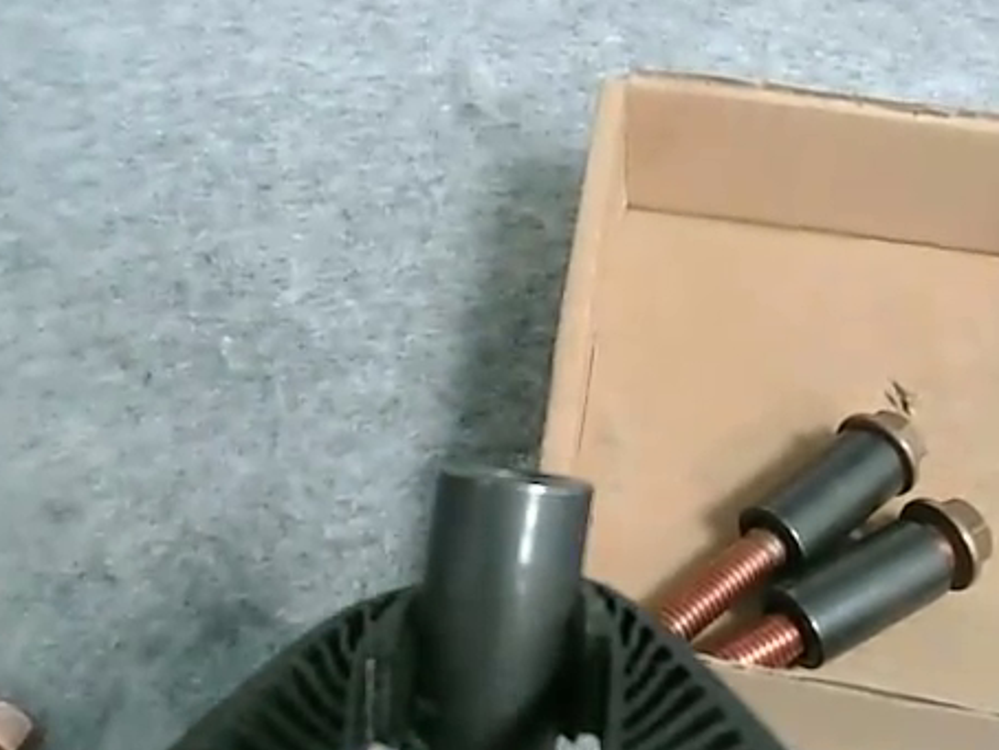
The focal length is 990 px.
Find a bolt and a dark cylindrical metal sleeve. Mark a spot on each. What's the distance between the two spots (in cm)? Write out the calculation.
Bolt: pixel (872, 460), depth ≈ 20.3 cm
Dark cylindrical metal sleeve: pixel (496, 608), depth ≈ 10.3 cm
Difference across the image ≈ 7.3 cm
Depth difference = 20.3 − 10.3 = 10.0 cm
Total distance = √(difference across the image² + depth difference²) = √(7.3² + 10.0²) = 12.4 cm
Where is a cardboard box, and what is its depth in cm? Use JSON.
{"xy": [797, 258], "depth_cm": 26.0}
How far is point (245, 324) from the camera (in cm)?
23.6
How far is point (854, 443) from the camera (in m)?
0.21
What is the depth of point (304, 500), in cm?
20.7
